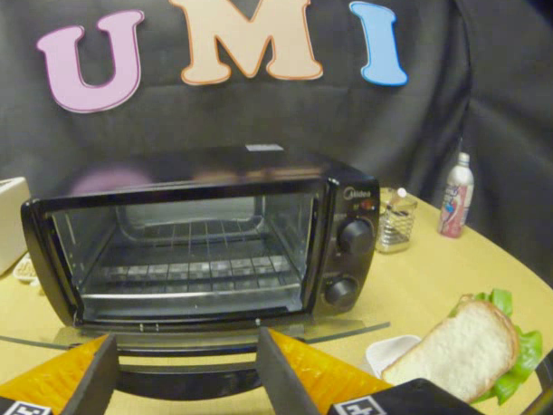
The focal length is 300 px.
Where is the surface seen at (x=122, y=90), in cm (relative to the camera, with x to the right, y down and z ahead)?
(-34.8, -33.6, 59.4)

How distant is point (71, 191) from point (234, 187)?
0.456ft

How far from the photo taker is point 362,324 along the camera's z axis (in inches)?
12.83

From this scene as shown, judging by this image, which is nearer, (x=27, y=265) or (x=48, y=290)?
(x=48, y=290)

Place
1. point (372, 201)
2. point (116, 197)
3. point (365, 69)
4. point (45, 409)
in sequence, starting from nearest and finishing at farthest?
point (45, 409) → point (116, 197) → point (372, 201) → point (365, 69)

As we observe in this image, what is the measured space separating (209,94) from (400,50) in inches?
23.69

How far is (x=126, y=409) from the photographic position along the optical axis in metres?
0.180

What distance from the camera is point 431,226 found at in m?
0.638

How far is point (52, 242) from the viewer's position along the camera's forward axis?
0.664ft

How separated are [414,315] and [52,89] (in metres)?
0.924

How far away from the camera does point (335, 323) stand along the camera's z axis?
1.083ft

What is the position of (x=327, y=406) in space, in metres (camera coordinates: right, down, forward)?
(0.023, 0.073, 0.077)

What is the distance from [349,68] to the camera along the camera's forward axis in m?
0.703

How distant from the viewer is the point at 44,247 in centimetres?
19.7

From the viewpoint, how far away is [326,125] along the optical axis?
75.3cm

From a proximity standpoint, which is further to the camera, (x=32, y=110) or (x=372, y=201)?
(x=32, y=110)

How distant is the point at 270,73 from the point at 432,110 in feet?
1.798

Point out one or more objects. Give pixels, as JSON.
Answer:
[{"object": "slim bottle", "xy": [456, 197]}, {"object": "small white dish", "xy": [386, 352]}, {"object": "black toaster oven", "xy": [202, 244]}, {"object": "small clear jar", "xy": [395, 220]}, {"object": "sandwich", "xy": [469, 350]}]
